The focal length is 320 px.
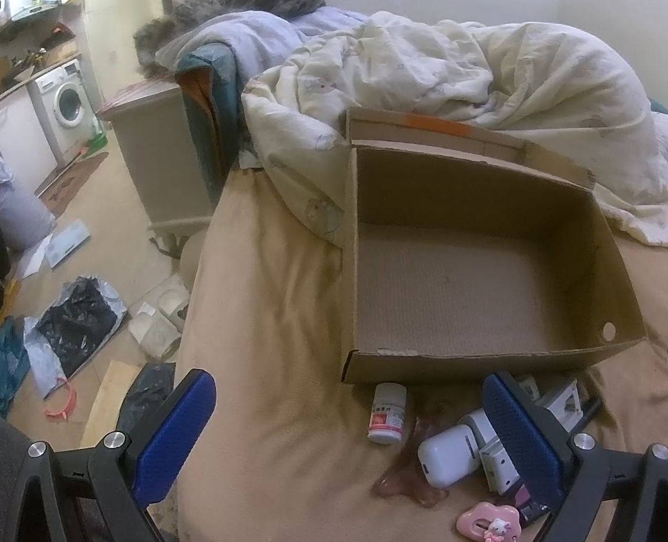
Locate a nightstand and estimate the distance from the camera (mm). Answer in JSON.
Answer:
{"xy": [163, 157], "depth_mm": 758}

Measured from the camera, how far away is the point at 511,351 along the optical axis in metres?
0.281

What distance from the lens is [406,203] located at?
1.049 feet

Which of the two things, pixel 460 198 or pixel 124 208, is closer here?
pixel 460 198

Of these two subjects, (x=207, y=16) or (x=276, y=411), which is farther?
(x=207, y=16)

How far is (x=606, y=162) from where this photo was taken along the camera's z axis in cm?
40.0

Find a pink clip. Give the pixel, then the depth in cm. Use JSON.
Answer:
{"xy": [488, 522], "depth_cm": 16.8}

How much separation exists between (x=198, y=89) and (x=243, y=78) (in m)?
0.094

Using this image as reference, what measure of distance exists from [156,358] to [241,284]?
58.9cm

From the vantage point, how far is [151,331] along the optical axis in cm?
80.1

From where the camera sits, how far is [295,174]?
14.25 inches

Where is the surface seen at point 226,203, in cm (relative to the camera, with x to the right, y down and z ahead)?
(-16.5, -10.3, 46.6)

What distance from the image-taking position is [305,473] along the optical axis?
0.216 meters

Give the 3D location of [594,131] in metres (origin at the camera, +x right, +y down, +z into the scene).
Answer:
(0.444, -0.246, 0.381)

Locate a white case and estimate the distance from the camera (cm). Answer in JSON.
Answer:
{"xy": [444, 454], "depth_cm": 19.9}

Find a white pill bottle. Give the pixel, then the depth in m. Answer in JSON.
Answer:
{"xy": [387, 414], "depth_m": 0.232}

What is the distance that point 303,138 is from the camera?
1.114 ft

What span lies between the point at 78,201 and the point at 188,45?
1.489m

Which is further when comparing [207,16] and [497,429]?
[207,16]

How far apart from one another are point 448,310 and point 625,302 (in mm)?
192

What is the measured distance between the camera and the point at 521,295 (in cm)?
31.6
